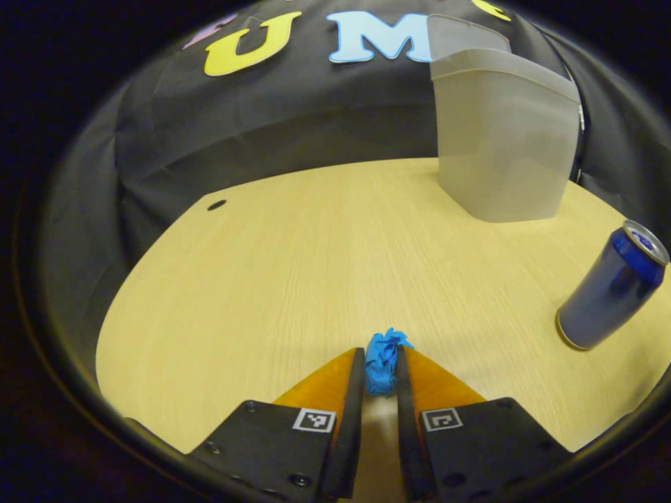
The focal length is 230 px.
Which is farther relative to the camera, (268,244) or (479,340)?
(268,244)

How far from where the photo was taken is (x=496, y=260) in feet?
0.68

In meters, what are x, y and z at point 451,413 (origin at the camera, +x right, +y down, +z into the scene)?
(0.038, 0.068, 0.052)

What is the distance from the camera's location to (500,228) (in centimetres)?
25.4

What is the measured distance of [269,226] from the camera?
0.37 m

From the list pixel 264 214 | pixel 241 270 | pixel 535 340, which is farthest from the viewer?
pixel 264 214

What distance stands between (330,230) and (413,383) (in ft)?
0.86

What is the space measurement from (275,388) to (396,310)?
131mm

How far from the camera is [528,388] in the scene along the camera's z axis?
88 millimetres

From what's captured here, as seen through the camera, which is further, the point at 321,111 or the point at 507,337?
the point at 321,111

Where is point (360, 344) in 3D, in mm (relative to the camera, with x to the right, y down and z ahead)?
(18, 85, 166)

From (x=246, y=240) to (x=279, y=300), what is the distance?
0.17 m

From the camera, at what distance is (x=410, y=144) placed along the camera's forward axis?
600mm

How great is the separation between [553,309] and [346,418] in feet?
0.72

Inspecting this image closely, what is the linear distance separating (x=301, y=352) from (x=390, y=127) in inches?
26.85

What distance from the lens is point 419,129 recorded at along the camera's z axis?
56.0 cm

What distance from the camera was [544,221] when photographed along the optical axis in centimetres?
25.0

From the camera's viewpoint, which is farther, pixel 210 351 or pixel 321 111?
pixel 321 111

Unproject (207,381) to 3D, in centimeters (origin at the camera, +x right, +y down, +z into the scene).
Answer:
(-13.1, 13.5, 15.4)

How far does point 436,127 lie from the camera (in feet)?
1.79

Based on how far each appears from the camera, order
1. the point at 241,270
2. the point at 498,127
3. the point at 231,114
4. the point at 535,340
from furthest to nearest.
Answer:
the point at 231,114, the point at 241,270, the point at 498,127, the point at 535,340

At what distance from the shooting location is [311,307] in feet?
0.69

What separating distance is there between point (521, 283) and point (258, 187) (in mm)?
647
